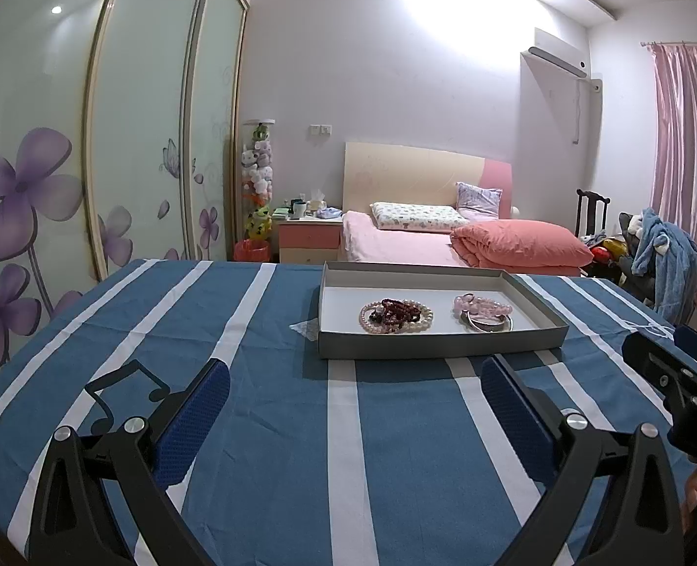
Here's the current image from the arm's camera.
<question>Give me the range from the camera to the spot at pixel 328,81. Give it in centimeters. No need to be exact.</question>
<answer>195 centimeters</answer>
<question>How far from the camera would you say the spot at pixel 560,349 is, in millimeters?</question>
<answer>327 millimeters</answer>
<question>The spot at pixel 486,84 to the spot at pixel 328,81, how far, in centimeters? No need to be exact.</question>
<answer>135 centimeters</answer>
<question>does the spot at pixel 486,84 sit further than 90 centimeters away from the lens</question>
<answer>Yep</answer>
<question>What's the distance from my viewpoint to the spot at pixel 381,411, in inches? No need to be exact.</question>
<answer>10 inches</answer>
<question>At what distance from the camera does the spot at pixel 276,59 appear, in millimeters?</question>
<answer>1834 millimeters</answer>
